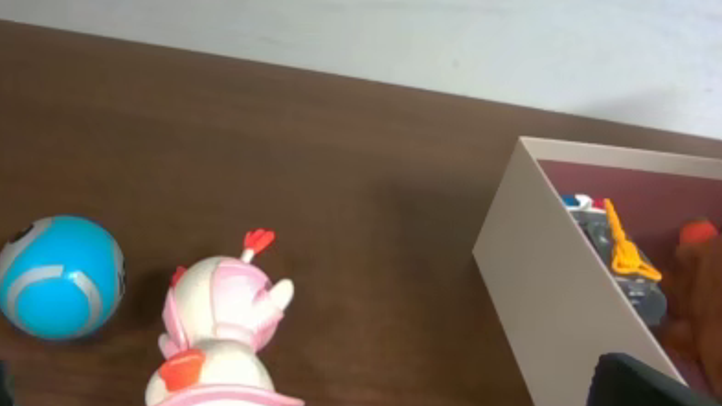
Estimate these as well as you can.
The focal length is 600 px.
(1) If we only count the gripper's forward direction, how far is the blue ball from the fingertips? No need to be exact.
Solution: 15 cm
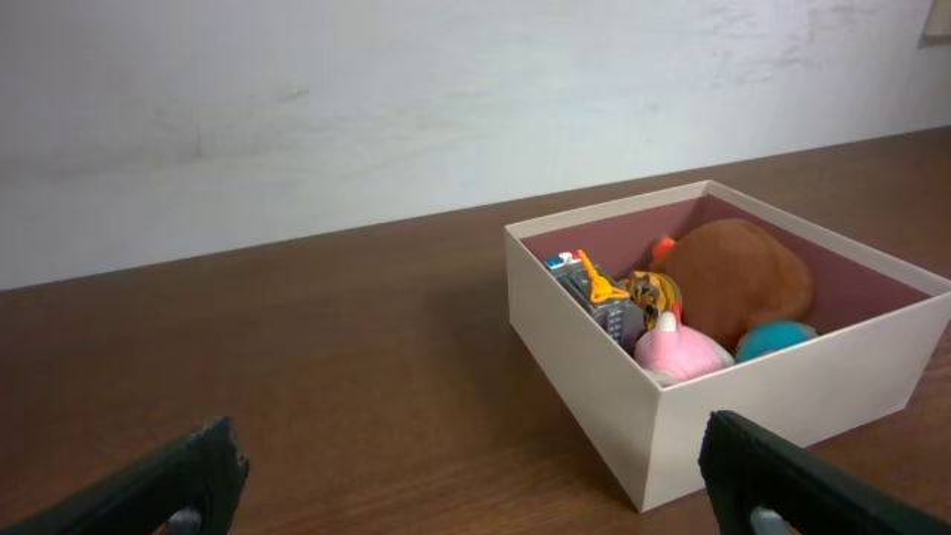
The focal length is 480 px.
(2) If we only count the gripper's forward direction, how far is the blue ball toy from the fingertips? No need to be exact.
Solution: 17 cm
